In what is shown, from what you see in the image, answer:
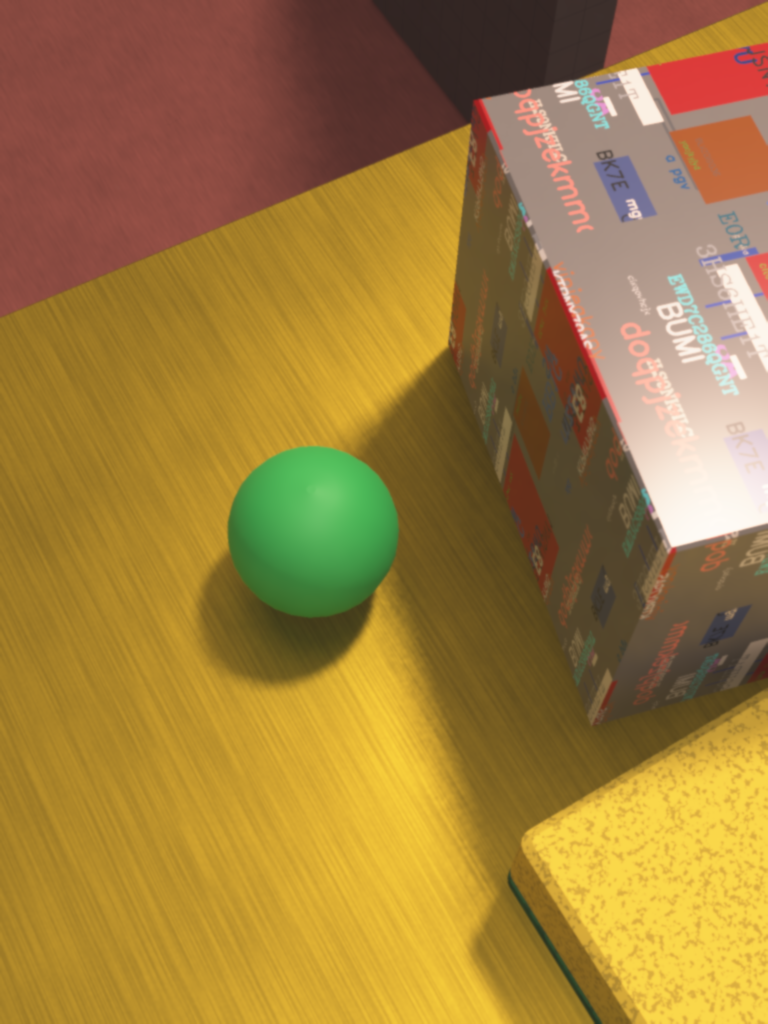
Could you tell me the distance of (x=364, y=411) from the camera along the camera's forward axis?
1.189 feet

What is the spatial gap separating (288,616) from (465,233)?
0.101 meters

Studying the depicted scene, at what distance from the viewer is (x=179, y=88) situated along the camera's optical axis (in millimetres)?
1554

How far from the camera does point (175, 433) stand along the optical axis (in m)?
0.358

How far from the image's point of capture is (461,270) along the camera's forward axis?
0.339 m

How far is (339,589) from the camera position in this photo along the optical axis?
0.309m

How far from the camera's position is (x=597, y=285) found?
0.271m

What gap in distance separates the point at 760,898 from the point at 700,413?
0.317 ft

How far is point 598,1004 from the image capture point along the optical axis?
0.279 m

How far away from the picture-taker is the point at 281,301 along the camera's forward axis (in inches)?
14.92

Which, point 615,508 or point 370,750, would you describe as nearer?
point 615,508

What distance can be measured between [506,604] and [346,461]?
5.6 cm

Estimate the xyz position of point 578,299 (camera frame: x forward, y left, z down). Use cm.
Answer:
(26.9, -3.8, -4.1)

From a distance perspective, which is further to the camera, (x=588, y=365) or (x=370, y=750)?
(x=370, y=750)

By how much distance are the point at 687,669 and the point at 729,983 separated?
2.69 inches

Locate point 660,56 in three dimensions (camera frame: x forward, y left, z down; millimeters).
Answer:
(427, -85, -140)

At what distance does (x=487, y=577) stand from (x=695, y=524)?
0.328 feet

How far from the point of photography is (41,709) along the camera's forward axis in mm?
322

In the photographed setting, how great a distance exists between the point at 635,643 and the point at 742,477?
46 mm

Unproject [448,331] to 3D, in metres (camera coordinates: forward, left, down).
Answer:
(0.375, -0.017, -0.049)
